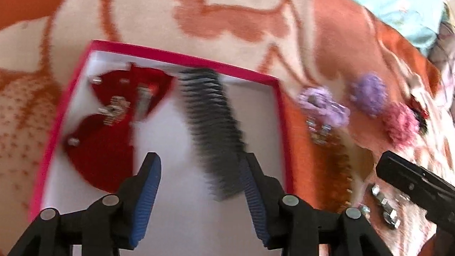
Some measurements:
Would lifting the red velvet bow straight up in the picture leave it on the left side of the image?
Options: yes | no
yes
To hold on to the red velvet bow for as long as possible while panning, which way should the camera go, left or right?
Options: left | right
left
